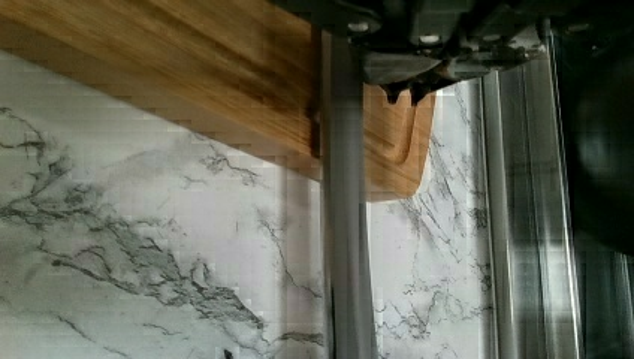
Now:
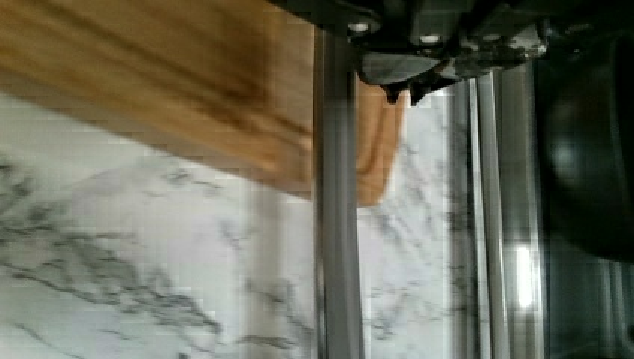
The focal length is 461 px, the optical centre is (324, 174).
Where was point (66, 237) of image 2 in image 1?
[104, 221]
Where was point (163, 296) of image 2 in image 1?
[205, 288]
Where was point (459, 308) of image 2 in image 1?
[488, 308]
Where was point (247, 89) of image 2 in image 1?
[287, 68]
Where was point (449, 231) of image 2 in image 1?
[476, 227]
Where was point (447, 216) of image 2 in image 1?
[474, 212]
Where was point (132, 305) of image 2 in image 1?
[173, 298]
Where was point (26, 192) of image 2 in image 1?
[61, 171]
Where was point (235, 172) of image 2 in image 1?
[271, 160]
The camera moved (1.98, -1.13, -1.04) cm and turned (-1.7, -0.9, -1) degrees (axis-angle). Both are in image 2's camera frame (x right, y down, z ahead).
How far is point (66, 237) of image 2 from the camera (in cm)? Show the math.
Same point in image 1: (104, 221)
Lens distortion: small
Without the rotation = (104, 221) rotated by (1.7, 0.9, 1) degrees = (113, 203)
Disparity in x = 113 − 66 = 47 px
Pixels from centre = 113 − 324 = -211 px
Depth = (focal length × move right − pixels from centre × move ahead) ÷ disparity = (461 × 1.98 − (-211) × (-1.04)) ÷ 47 = (912.78 − 219.44) ÷ 47 = 693.34 ÷ 47 = 14.8 cm
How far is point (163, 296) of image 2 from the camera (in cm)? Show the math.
Same point in image 1: (205, 288)
Lens distortion: small
Without the rotation = (205, 288) rotated by (1.7, 0.9, 1) degrees = (212, 271)
Disparity in x = 212 − 163 = 49 px
Pixels from centre = 212 − 324 = -112 px
Depth = (focal length × move right − pixels from centre × move ahead) ÷ disparity = (461 × 1.98 − (-112) × (-1.04)) ÷ 49 = (912.78 − 116.48) ÷ 49 = 796.3 ÷ 49 = 16.3 cm
